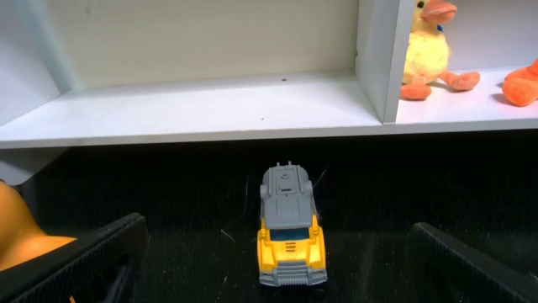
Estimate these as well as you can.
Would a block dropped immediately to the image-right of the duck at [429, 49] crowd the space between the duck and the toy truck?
no
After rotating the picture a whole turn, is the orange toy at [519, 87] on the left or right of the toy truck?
right
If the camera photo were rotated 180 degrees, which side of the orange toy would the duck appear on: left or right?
right
